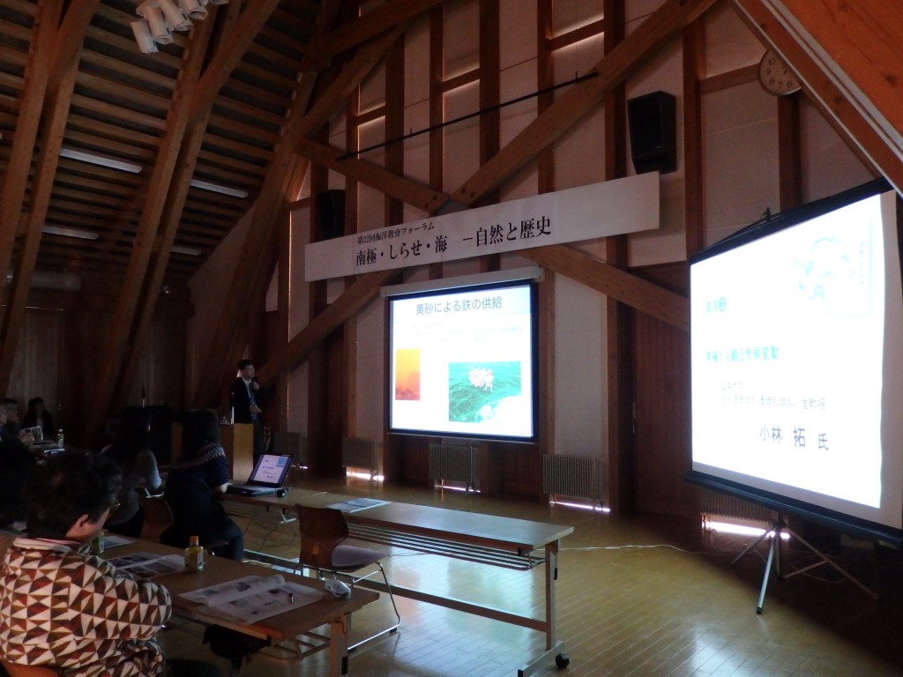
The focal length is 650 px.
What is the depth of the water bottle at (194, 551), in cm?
261.7
